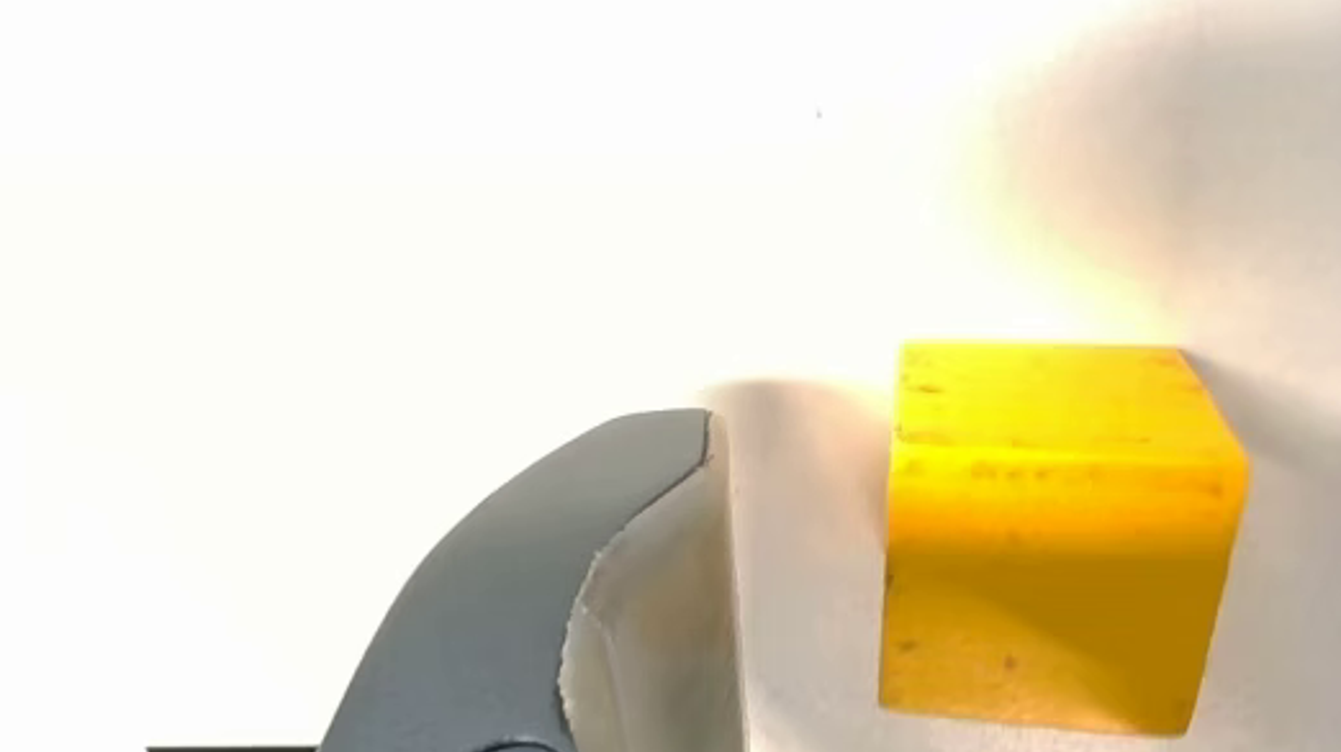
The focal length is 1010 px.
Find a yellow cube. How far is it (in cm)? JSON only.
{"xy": [1059, 535], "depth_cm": 12.0}
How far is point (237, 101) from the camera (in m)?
0.15
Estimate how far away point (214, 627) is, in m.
0.21
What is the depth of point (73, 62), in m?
0.16
